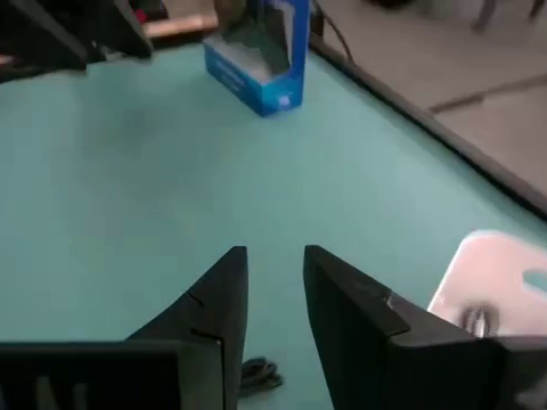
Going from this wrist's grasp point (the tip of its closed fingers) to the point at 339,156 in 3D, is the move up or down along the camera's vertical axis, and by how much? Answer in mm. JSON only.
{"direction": "up", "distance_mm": 72}

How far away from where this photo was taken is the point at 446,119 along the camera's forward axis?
1.920 meters

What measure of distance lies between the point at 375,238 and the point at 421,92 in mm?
1999

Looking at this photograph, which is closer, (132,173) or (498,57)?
(132,173)

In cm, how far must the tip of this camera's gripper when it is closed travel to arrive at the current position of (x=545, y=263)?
21.0

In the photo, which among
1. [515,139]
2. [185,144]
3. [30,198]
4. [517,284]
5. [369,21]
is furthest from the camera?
[369,21]

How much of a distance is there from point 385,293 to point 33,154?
1.516ft

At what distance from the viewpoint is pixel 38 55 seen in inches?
6.75

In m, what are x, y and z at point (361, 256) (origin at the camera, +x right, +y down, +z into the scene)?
(0.075, 0.045, 0.326)

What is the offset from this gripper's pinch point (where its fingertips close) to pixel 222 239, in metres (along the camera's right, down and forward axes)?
(-0.050, 0.014, 0.228)

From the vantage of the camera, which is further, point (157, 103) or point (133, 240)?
point (157, 103)

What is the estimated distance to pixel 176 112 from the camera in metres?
0.481

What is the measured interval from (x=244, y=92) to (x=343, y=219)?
23.4cm

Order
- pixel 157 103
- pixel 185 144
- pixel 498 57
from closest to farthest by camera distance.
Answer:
pixel 185 144
pixel 157 103
pixel 498 57

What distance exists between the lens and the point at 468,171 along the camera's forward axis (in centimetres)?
41.0

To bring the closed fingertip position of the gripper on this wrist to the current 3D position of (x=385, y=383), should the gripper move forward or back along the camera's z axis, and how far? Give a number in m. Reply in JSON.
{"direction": "back", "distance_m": 0.048}

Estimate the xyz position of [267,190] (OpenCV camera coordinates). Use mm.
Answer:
(-7, -15, 384)

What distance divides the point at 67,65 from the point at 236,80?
341mm

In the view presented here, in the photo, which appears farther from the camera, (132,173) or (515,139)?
(515,139)

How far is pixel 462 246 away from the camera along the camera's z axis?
0.776ft

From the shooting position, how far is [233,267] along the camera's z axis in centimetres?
8.9

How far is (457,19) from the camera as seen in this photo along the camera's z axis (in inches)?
111.60

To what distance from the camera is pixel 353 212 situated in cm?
36.5

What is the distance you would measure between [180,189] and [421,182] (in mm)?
250

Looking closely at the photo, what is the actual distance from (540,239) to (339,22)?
9.167 ft

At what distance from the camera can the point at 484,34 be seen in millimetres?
2646

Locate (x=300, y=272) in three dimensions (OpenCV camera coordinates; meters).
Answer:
(0.022, 0.056, 0.313)
